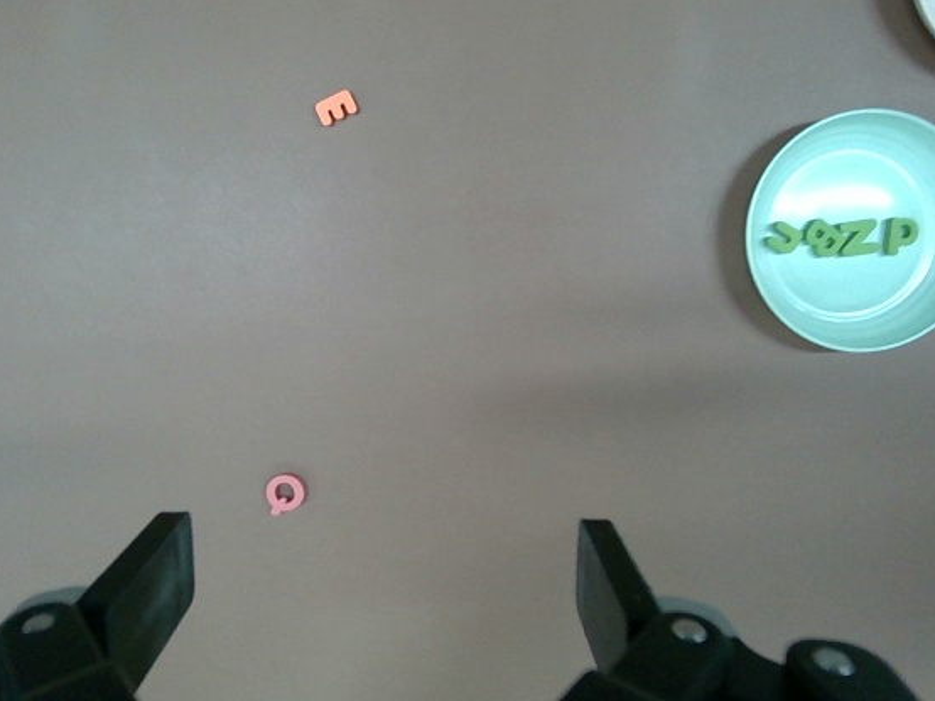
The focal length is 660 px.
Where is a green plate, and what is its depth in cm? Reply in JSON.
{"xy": [854, 211], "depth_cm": 55.1}
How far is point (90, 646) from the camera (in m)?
0.099
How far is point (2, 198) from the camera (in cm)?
56.0
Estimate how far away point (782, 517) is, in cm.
57.6
